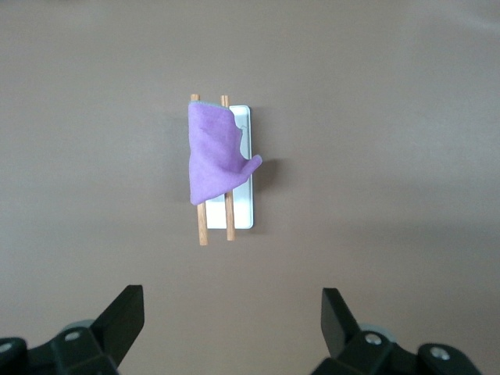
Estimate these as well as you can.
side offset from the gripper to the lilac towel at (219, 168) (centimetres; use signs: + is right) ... -3.9
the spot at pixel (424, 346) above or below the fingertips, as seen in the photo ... below
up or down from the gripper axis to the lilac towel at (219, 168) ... up
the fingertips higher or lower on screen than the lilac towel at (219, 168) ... lower
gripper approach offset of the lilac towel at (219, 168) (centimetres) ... 29.8
